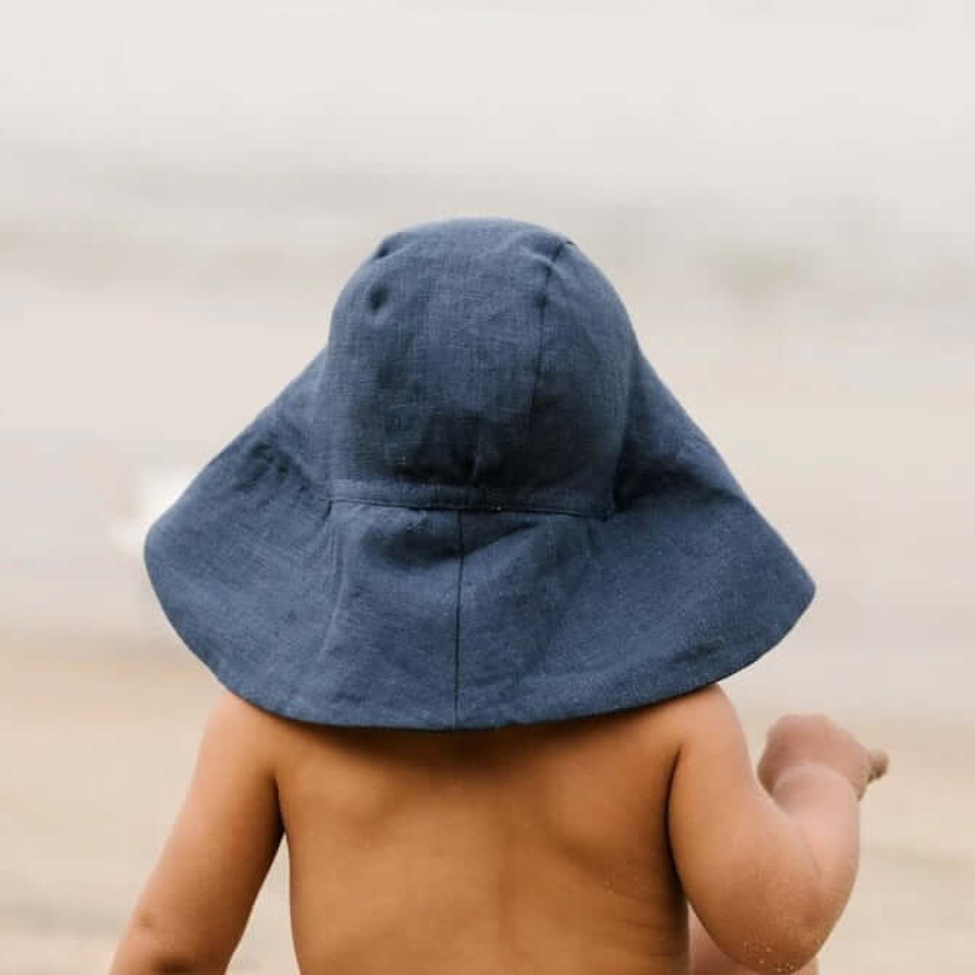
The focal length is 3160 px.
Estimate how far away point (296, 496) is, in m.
1.660
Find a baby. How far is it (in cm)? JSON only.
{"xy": [488, 653], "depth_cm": 156.9}
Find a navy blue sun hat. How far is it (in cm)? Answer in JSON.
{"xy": [475, 508], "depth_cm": 158.4}
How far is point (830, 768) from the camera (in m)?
1.735
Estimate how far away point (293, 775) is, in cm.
162.0
